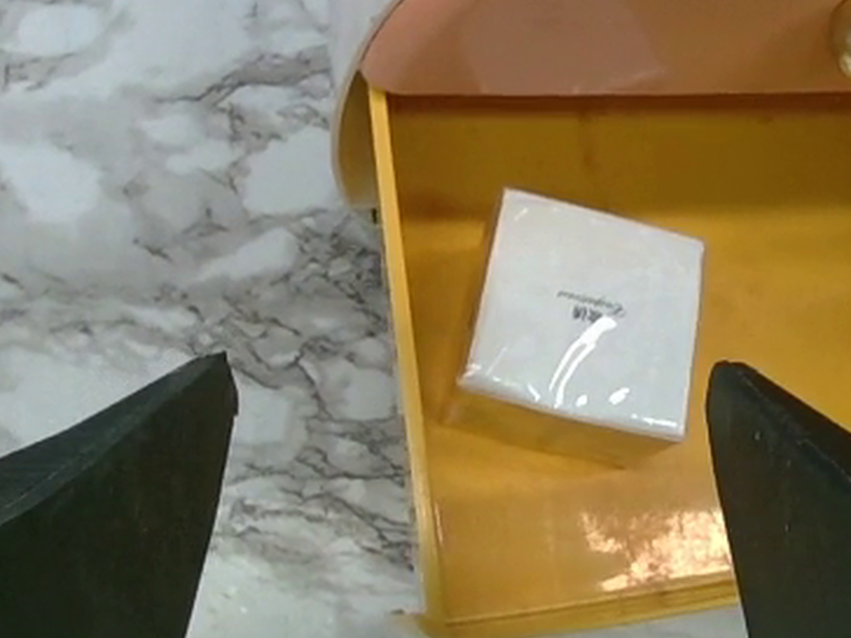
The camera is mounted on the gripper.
(1) need width of the small white cube-shaped box
Solution: Width-wise, the small white cube-shaped box comes in at 0.055 m.
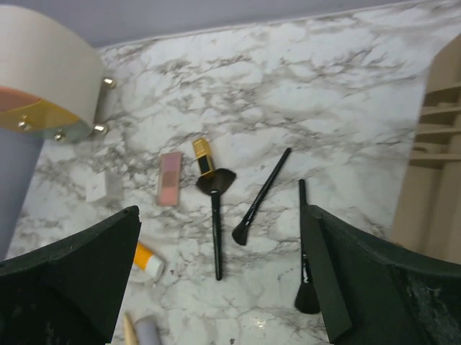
(2) need width of the white cube
Solution: Width-wise, the white cube comes in at 0.071 m.
